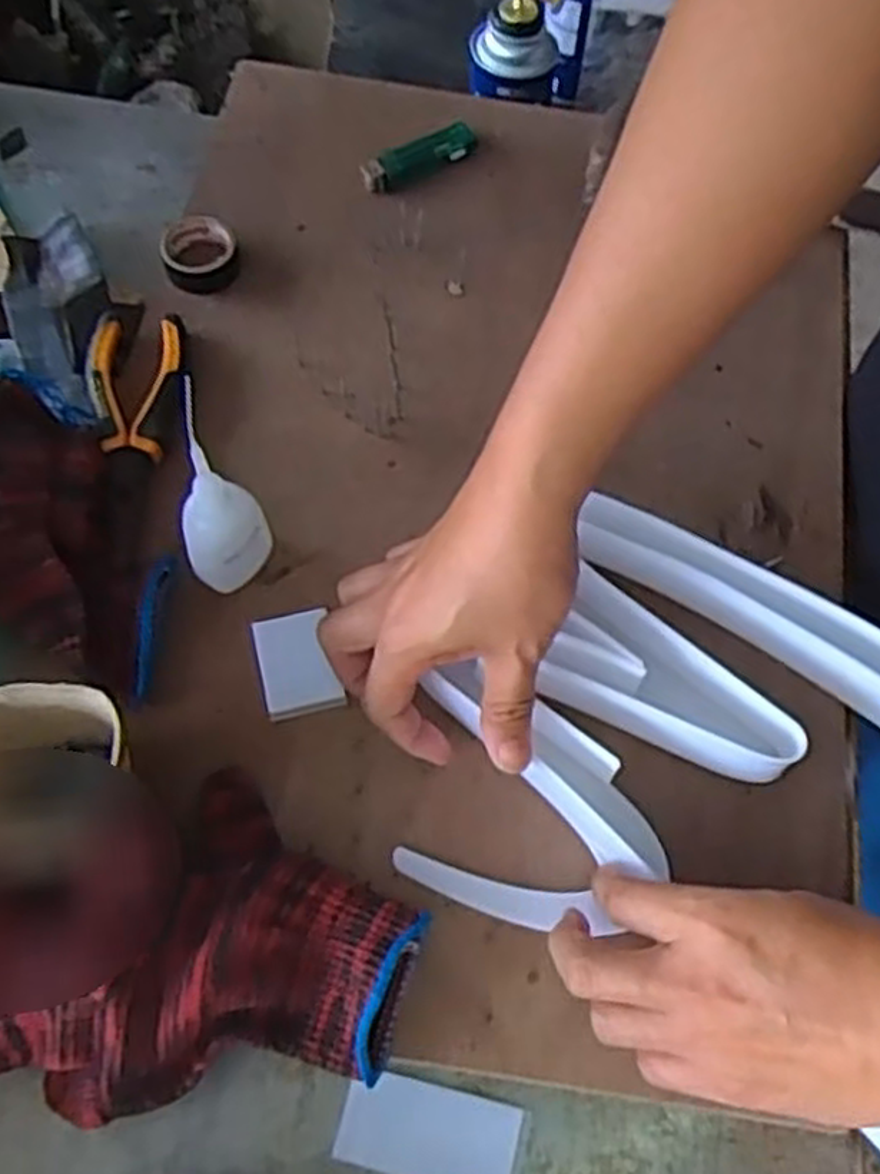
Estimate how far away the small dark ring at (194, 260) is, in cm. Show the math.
Edge pixels: (159, 253), (239, 253)
True size ≈ 4.8 cm
Apparent size = 239 − 159 = 80 px
Focal length ≈ 1010 px
Distance = focal length × true size / apparent size = 1010 × 4.8 / 80 = 60.6 cm
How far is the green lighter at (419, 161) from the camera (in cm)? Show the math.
Edge pixels: (364, 182), (474, 132)
True size ≈ 7.9 cm
Apparent size = √((474 − 364)² + (182 − 132)²) = 121 px
Distance = focal length × true size / apparent size = 1010 × 7.9 / 121 = 65.9 cm
